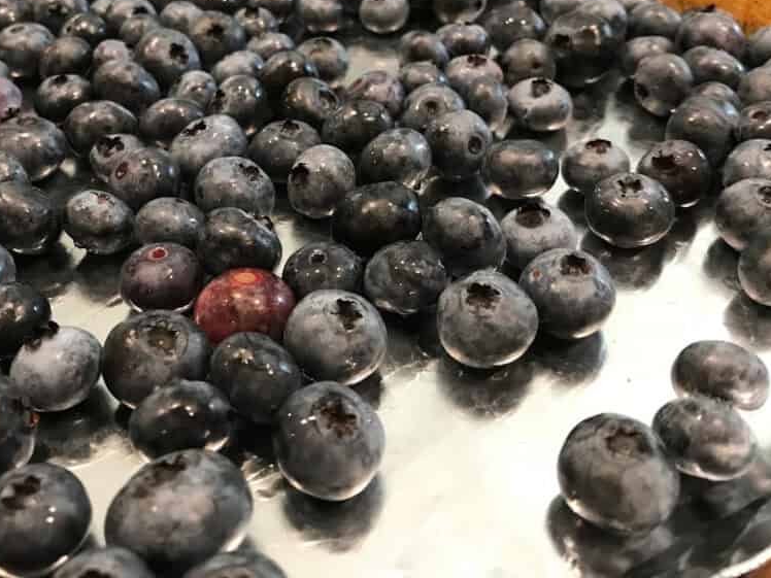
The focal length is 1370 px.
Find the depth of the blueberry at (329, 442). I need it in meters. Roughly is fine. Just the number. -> 0.17
